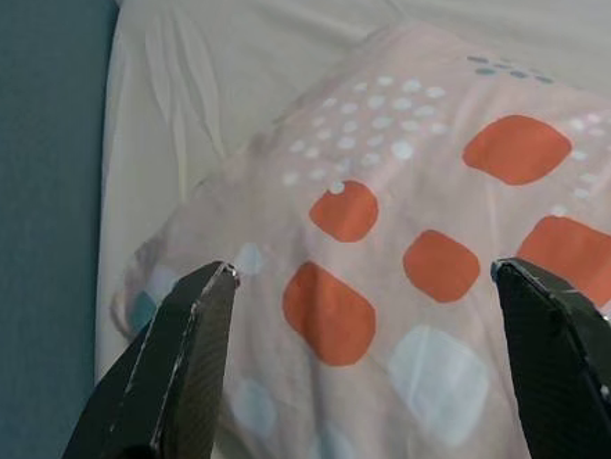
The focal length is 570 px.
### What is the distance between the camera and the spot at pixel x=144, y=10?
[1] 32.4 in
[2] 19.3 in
[1] 32.4 in

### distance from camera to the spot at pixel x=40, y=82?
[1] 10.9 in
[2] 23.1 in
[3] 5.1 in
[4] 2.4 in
[2] 23.1 in

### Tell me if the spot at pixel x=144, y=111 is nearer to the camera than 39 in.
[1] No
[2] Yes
[2] Yes

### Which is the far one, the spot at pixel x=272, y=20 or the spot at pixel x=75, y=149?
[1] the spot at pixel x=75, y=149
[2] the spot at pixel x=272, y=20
[2] the spot at pixel x=272, y=20

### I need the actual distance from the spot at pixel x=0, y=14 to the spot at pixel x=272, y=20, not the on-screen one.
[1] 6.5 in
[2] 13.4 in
[2] 13.4 in

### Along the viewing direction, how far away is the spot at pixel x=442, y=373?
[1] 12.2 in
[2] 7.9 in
[1] 12.2 in

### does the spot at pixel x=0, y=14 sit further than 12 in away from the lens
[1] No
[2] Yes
[2] Yes

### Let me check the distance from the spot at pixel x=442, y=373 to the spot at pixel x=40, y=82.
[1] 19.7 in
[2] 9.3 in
[1] 19.7 in

